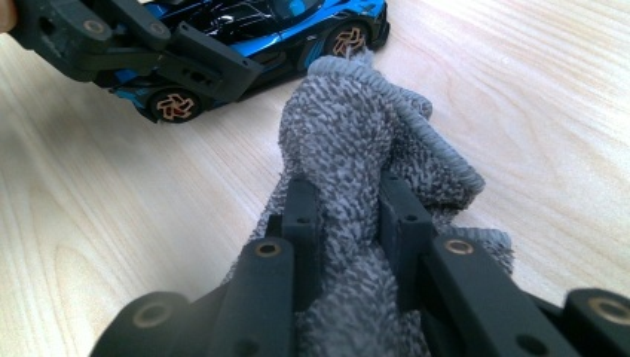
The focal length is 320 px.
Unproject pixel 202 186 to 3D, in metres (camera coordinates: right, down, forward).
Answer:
(-0.051, 0.004, 0.147)

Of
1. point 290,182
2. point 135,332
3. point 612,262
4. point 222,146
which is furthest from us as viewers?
point 222,146

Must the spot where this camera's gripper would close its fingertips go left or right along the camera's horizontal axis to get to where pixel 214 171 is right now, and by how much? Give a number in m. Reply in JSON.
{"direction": "left", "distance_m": 0.055}

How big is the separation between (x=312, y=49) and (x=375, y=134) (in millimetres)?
86

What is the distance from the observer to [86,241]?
0.142 meters

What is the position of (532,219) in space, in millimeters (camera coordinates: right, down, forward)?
(82, 15, 120)

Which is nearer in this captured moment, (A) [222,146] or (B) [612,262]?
(B) [612,262]

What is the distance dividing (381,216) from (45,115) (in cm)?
20.3

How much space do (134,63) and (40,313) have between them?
0.108 m

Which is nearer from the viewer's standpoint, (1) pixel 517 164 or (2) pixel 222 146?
(1) pixel 517 164

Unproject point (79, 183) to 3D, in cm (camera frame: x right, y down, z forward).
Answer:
(-11.6, 0.3, 15.8)

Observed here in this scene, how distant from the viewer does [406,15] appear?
0.585 feet

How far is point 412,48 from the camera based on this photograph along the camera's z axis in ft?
0.547

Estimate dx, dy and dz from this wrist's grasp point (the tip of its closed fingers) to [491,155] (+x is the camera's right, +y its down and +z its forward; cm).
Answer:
(6.5, -1.6, 2.2)

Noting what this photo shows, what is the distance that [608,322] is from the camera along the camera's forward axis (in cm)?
5.1

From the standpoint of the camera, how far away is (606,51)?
0.150m

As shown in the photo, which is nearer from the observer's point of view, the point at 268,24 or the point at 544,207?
the point at 544,207

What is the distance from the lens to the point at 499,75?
0.152 meters

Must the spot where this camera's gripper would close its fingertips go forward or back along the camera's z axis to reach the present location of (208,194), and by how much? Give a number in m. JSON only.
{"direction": "forward", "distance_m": 0.032}

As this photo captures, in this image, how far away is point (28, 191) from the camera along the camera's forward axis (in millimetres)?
160

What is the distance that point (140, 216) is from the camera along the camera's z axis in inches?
5.68

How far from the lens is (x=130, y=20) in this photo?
0.112 m

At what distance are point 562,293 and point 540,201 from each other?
0.034 m

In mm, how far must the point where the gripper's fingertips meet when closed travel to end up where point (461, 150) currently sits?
62

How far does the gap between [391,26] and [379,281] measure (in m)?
0.150

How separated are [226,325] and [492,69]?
162 millimetres

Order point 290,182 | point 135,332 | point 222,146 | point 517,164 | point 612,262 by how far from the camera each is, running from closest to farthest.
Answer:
point 135,332
point 290,182
point 612,262
point 517,164
point 222,146
